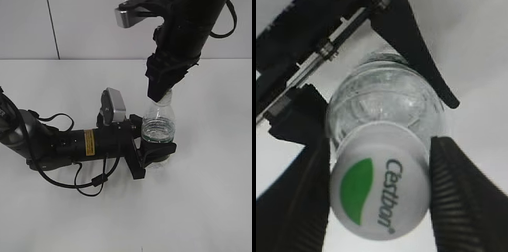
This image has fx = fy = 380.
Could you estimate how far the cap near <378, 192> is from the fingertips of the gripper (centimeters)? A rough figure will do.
1

